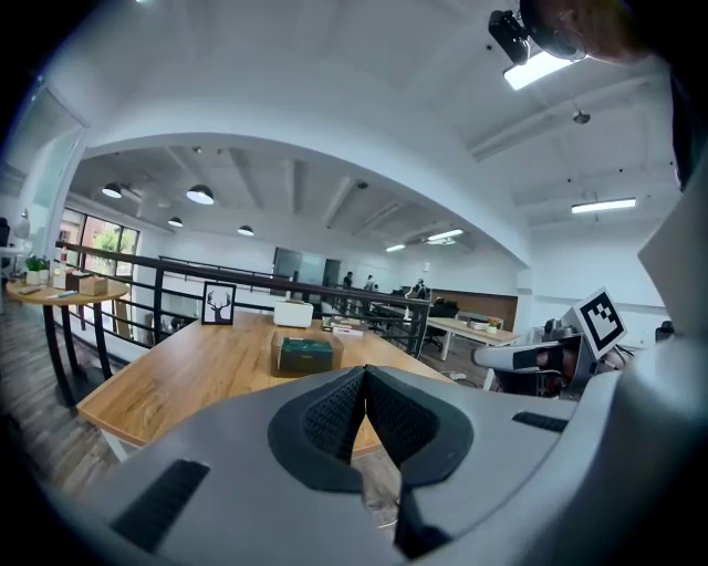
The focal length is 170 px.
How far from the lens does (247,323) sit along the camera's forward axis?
77.8cm

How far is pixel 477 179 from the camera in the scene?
214.6 cm

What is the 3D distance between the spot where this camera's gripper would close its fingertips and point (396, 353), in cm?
75.6

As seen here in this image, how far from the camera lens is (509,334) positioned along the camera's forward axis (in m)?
1.578

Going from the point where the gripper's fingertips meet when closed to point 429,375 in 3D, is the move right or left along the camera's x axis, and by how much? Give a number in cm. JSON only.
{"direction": "right", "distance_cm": 26.2}

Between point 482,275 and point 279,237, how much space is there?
6.739m

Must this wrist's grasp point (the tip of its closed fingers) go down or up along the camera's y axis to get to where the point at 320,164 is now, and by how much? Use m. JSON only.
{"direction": "up", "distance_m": 1.203}

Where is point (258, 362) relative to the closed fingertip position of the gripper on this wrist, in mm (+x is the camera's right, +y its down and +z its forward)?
(-336, 205, 357)

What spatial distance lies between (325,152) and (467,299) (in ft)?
17.145

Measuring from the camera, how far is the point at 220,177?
11.765 feet

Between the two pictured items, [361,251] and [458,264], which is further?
[361,251]

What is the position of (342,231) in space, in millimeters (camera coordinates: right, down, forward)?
(-654, -1976, 6268)

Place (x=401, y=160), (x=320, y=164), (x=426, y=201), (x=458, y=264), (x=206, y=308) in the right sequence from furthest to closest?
(x=458, y=264) → (x=426, y=201) → (x=401, y=160) → (x=320, y=164) → (x=206, y=308)

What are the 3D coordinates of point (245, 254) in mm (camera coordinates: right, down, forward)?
(-4006, -983, 5171)

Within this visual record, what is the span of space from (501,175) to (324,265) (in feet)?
18.840

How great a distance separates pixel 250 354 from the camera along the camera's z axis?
50.2 centimetres

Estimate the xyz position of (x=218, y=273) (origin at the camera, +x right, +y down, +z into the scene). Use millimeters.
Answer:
(-1062, -69, 1045)

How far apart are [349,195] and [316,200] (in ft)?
4.198

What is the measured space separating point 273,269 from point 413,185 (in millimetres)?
5367

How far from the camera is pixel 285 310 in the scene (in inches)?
34.03

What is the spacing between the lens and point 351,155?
4.439 feet

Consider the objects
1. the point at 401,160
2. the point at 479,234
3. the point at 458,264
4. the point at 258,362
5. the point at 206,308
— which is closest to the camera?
the point at 258,362

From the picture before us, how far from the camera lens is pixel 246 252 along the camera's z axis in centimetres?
517.9

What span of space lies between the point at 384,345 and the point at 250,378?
26.31 inches

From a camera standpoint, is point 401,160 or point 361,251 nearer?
point 401,160

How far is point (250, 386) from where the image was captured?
345mm

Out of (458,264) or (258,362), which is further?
(458,264)
